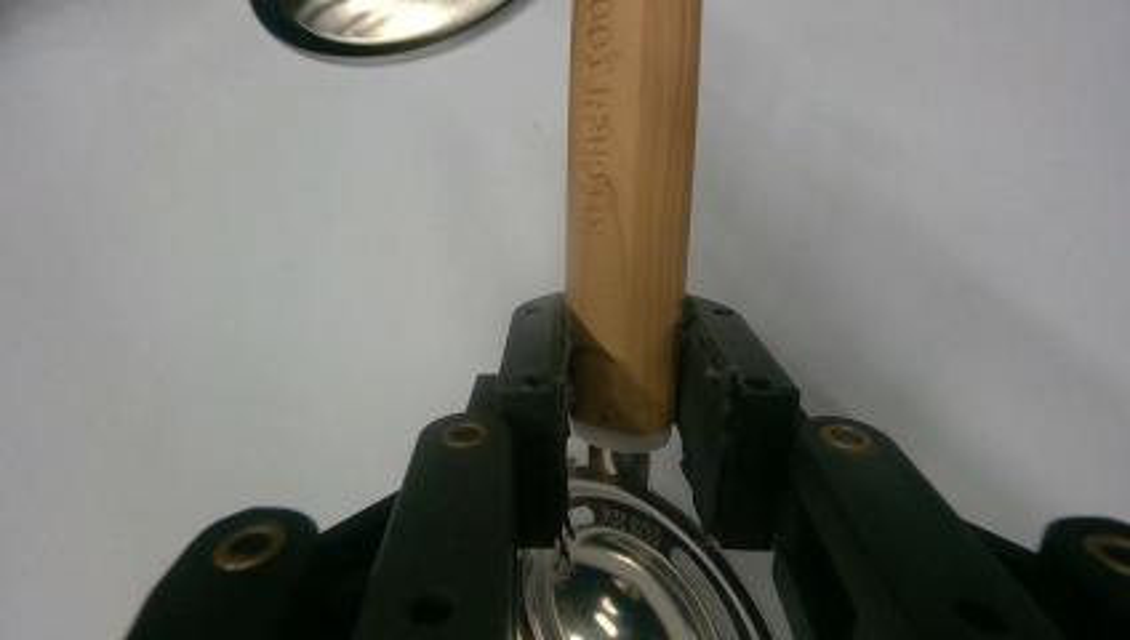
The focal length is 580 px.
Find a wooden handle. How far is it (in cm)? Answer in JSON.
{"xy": [632, 84], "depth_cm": 8.8}
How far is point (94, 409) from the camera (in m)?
0.18
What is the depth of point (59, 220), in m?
0.22
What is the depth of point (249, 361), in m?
0.18
